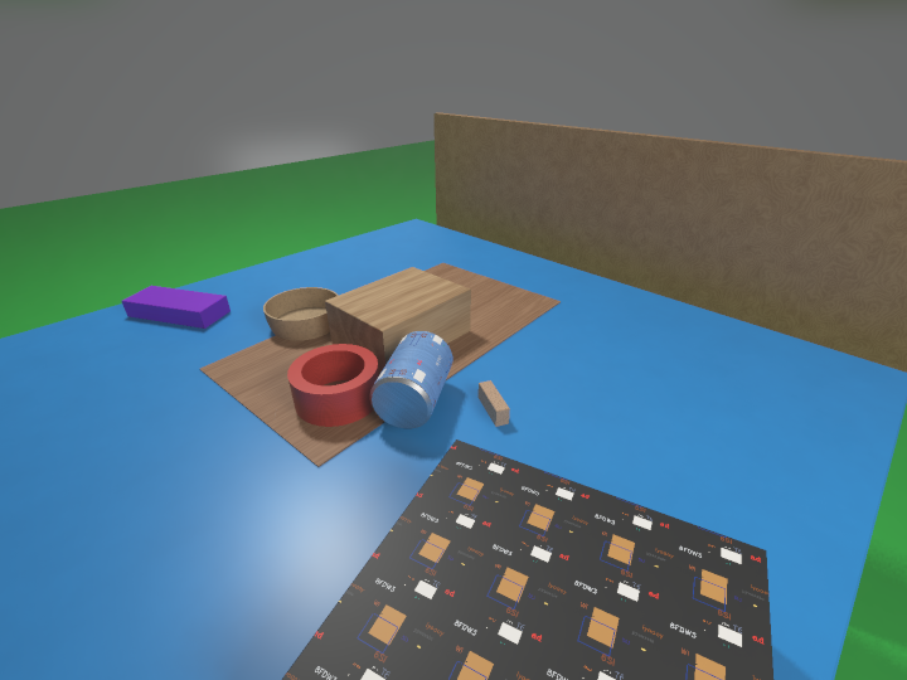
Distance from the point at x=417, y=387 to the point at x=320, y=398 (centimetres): 11.4
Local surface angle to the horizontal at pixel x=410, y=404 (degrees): 90
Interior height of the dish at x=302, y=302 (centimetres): 3.4
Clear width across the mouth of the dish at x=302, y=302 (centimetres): 11.1
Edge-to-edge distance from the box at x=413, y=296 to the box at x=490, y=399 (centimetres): 11.7
